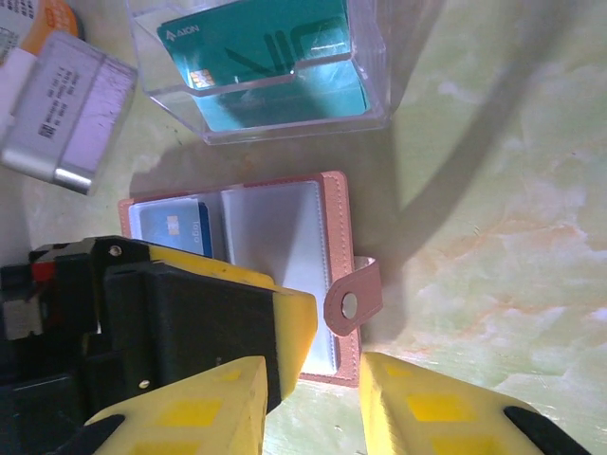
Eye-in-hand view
Input: Using screen coordinates where y increases downward, is the dy needed to move a cursor from the teal credit card at pixel [245, 40] to the blue credit card at pixel [175, 225] positive or negative?
Output: positive
Input: If you pan a magnifier downward starting at the photo's top edge, which of the teal credit card at pixel [245, 40] or the blue credit card at pixel [175, 225] does it pass over first?
Output: the teal credit card
